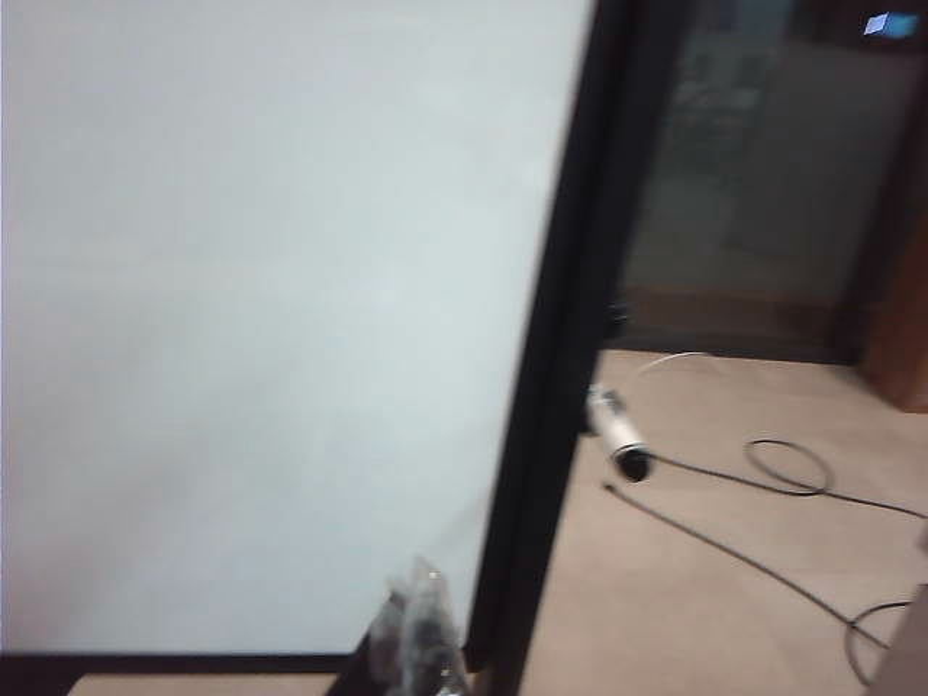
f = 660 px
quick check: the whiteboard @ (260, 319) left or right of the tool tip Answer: left
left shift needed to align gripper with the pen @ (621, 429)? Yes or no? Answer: no
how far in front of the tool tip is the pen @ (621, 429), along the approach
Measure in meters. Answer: About 0.175 meters.
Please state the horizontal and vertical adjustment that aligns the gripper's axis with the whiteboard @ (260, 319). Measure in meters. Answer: Left: 0.089 meters, down: 0.061 meters.
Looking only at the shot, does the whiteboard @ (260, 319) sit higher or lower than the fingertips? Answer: Higher.
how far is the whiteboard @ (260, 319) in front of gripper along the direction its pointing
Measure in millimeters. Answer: Roughly 190 millimeters.
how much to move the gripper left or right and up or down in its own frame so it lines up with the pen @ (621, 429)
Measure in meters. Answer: Right: 0.073 meters, down: 0.107 meters.
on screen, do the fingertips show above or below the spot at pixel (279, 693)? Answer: Above.
